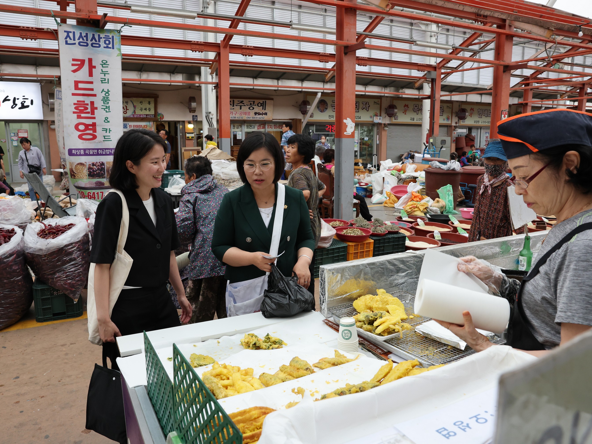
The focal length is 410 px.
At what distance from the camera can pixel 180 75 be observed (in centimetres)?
1581

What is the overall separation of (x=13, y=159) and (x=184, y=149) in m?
7.68

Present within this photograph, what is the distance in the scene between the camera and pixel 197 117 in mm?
17786

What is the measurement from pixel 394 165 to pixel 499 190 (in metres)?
10.8

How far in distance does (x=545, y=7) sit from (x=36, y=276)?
11959mm

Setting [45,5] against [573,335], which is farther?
[45,5]

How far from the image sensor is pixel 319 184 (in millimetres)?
4492

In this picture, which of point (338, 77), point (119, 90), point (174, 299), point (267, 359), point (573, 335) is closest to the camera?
point (573, 335)

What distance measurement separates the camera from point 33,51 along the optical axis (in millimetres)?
8710

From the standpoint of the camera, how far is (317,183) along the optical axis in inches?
162

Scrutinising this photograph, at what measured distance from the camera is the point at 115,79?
15.6ft

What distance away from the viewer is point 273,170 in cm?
232

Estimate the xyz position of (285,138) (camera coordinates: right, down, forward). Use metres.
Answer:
(-0.26, -1.92, 9.43)

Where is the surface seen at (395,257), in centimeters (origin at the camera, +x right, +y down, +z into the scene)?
(53, 19, 223)

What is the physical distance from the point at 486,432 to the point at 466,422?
5 centimetres

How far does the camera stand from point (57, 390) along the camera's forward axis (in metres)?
2.93

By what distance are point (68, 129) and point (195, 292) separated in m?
2.74

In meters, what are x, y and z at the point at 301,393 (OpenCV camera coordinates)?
(0.02, 0.55, 1.31)

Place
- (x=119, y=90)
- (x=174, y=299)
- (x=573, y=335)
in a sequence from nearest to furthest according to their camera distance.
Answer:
1. (x=573, y=335)
2. (x=174, y=299)
3. (x=119, y=90)

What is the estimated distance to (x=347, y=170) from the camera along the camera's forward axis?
7.43 metres

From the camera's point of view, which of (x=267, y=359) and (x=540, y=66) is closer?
(x=267, y=359)

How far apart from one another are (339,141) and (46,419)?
6.01 meters

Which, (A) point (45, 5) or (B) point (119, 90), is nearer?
(B) point (119, 90)
